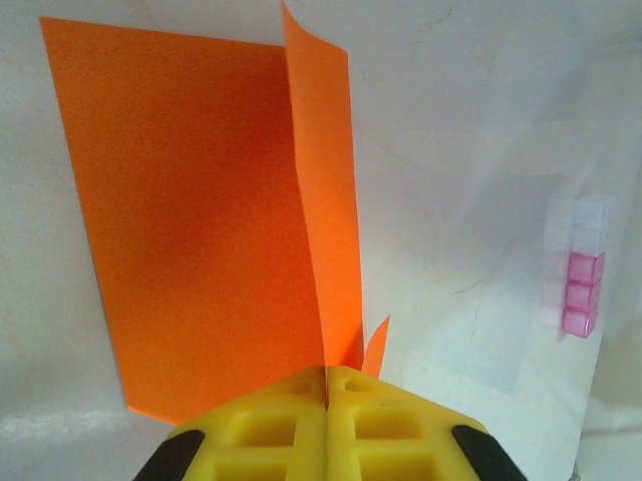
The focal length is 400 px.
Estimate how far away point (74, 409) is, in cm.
10.0
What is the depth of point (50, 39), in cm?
8.6
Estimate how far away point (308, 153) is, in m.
0.13
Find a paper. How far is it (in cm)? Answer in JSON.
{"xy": [224, 234], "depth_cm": 11.8}
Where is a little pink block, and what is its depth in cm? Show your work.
Pixel: (583, 298)
Endpoints: (566, 296), (598, 297)
Size in the image = sqrt((598 - 566)^2 + (297 - 296)^2) = 32 px
Real size: about 3.1 cm
Distance from the camera = focal length * real size / size in the image = 400 * 3.1 / 32 = 38.8 cm
